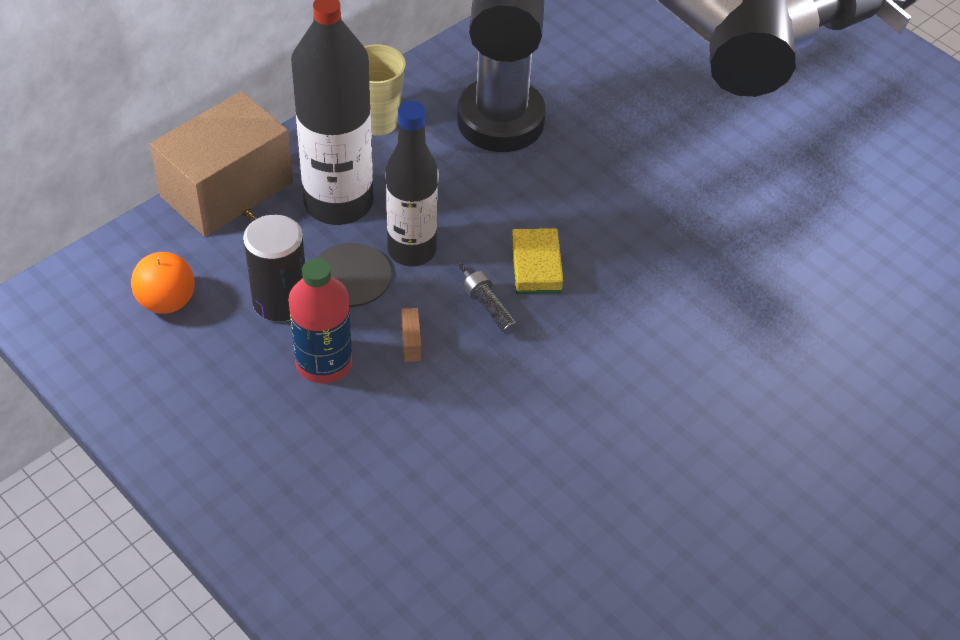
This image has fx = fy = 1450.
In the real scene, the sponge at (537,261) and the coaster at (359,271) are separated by 0.22 m, point to point.
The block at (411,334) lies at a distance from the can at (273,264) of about 0.18 m.
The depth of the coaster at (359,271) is 1.76 m.
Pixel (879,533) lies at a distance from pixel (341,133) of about 0.75 m.
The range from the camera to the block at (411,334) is 1.67 m.
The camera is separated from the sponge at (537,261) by 1.75 m.
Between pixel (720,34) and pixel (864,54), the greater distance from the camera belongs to pixel (864,54).
